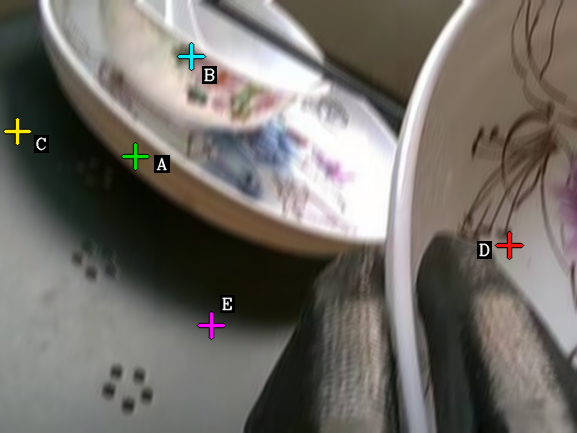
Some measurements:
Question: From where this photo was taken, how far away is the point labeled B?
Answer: Roughly 265 millimetres.

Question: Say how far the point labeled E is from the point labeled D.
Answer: Around 131 millimetres, point to point.

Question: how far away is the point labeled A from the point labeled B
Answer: My estimate is 54 millimetres.

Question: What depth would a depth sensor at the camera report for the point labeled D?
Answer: About 130 millimetres.

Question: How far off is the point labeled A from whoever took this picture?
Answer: Close to 241 millimetres.

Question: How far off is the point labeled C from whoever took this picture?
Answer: Close to 251 millimetres.

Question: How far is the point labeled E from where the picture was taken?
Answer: 230 millimetres.

